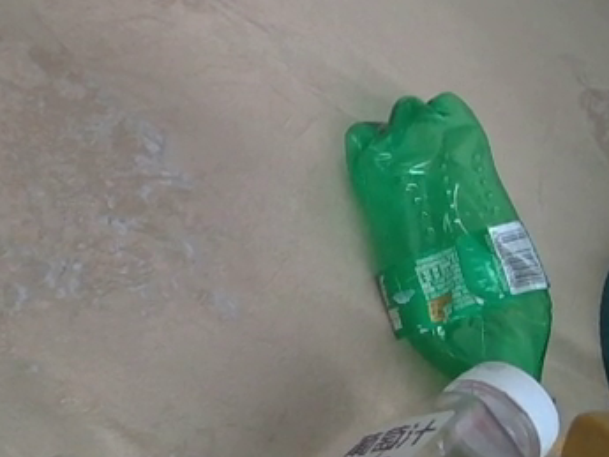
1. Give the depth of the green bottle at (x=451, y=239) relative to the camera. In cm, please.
Its depth is about 31.0 centimetres.
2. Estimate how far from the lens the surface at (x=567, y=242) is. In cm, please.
40.4 centimetres, roughly.
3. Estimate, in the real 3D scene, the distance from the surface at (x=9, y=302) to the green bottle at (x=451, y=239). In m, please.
That's roughly 0.185 metres.
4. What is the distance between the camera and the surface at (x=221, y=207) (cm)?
Roughly 30.0 centimetres from the viewpoint.
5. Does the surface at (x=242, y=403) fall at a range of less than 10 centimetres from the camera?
No.
